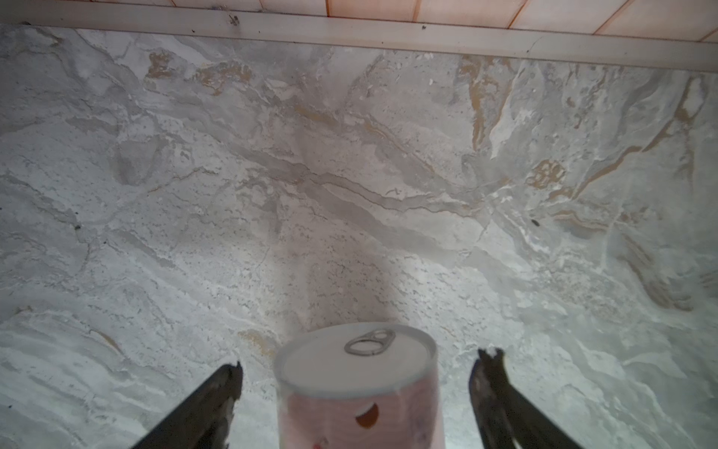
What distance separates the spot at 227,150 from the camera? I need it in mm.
approx. 166 mm
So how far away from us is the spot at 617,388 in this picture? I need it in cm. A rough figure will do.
approx. 15 cm
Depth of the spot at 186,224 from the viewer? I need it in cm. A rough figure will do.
approx. 16 cm
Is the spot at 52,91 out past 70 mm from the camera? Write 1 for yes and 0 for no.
1
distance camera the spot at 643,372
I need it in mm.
approx. 152 mm
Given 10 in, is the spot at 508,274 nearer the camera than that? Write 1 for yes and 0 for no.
1
